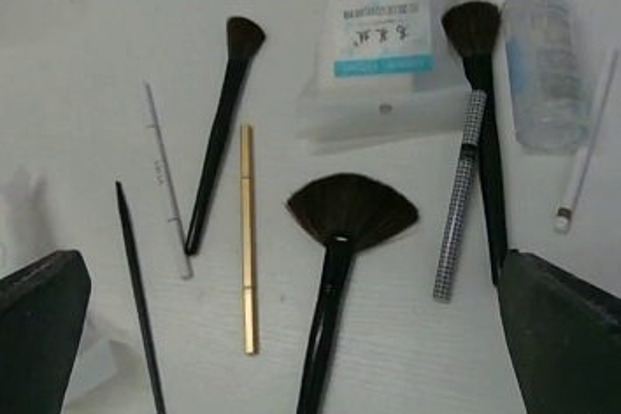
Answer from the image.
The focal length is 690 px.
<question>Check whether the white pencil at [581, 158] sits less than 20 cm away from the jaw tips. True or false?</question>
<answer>false</answer>
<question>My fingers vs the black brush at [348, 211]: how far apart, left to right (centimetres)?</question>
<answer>That's 3.5 cm to the right.</answer>
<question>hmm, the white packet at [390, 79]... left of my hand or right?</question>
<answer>I'd say right.</answer>
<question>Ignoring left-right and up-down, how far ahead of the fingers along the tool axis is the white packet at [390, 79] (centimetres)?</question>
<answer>23.9 cm along the approach axis.</answer>
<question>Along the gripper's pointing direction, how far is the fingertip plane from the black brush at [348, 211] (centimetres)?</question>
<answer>17.6 cm more.</answer>
